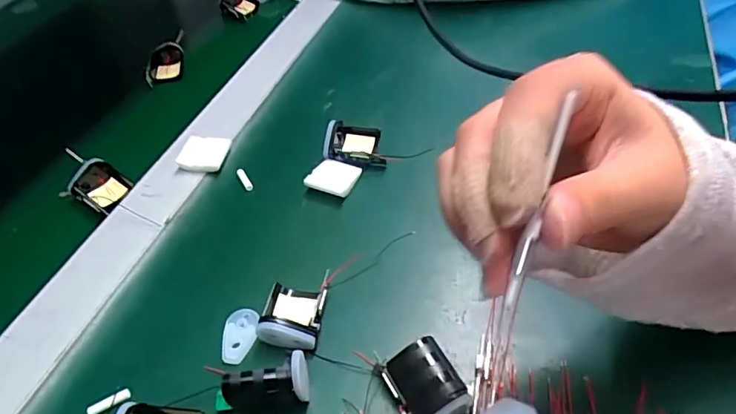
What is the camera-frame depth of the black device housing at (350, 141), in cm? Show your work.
Edges: (323, 146), (386, 160)
Physical span parallel to the image plane ~ 5.3 cm
Span in the image = sqrt((386 - 323)**2 + (160 - 146)**2) = 65 px
Focal length ~ 510 px
Distance from the camera = focal length * physical span / span in the image = 510 * 5.3 / 65 = 41.6 cm
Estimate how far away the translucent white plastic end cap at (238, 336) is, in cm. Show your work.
Edges: (243, 308), (236, 365)
Physical span parallel to the image plane ~ 3.6 cm
Span in the image = sqrt((243 - 236)**2 + (365 - 308)**2) = 57 px
Distance from the camera = focal length * physical span / span in the image = 510 * 3.6 / 57 = 32.2 cm
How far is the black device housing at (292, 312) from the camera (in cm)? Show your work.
Edges: (296, 289), (285, 348)
Physical span parallel to the image plane ~ 3.7 cm
Span in the image = sqrt((296 - 285)**2 + (348 - 289)**2) = 60 px
Distance from the camera = focal length * physical span / span in the image = 510 * 3.7 / 60 = 31.4 cm
